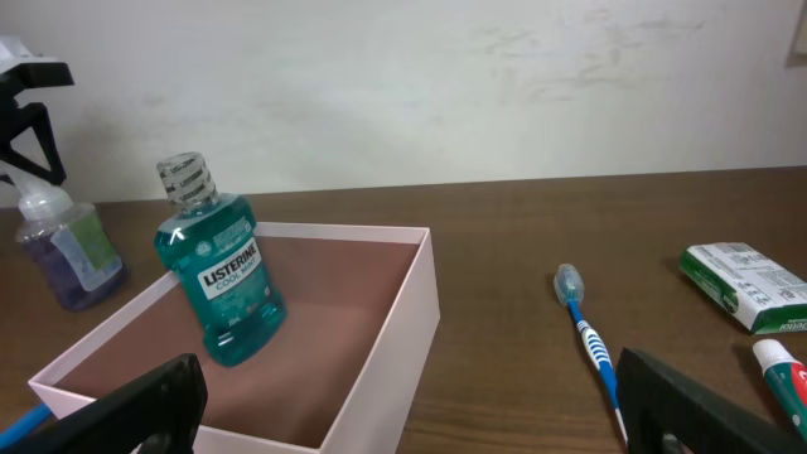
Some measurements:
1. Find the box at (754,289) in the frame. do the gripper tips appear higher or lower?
lower
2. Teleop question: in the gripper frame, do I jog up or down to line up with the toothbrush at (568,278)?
down
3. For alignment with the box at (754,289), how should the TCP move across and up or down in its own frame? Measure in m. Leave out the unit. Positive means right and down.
[0.266, 0.099]
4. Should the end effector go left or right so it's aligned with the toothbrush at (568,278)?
right
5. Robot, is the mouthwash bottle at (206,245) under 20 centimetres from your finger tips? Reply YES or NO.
NO
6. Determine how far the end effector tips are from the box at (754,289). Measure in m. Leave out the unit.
0.340
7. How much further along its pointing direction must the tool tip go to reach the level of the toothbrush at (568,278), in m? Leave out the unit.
0.236
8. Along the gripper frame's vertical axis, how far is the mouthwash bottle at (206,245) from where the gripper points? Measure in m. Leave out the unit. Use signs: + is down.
0.066
